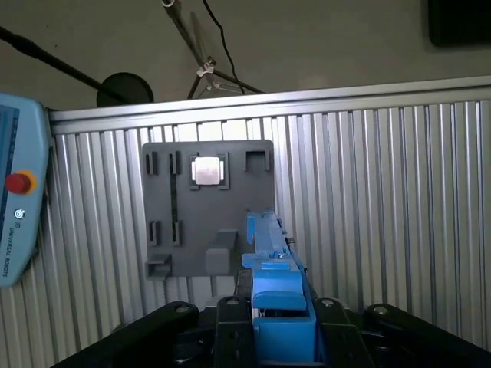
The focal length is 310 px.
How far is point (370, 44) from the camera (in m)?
1.229
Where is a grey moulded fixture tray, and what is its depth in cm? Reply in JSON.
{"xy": [208, 221], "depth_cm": 47.6}
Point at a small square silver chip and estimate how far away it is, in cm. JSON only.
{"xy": [209, 170], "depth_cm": 45.9}
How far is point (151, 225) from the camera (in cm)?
46.2
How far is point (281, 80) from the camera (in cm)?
123.9
